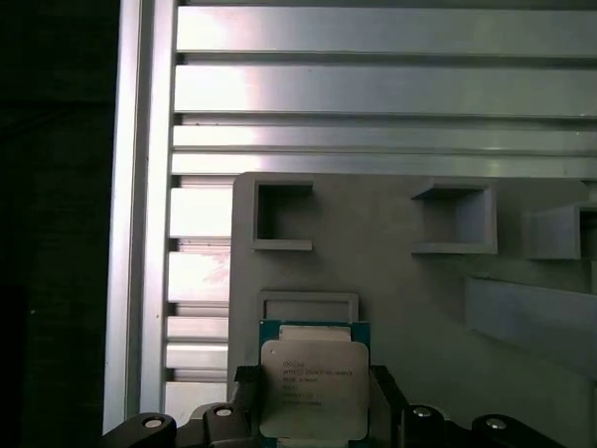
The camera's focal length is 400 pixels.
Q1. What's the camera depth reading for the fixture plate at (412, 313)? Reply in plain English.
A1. The distance between the lens and the fixture plate at (412, 313) is 0.235 meters.

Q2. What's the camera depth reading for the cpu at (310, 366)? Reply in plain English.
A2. The distance between the lens and the cpu at (310, 366) is 0.152 meters.

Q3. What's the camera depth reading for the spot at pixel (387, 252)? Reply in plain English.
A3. The distance between the lens and the spot at pixel (387, 252) is 0.237 meters.

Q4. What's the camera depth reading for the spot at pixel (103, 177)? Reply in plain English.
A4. The distance between the lens and the spot at pixel (103, 177) is 1.089 meters.

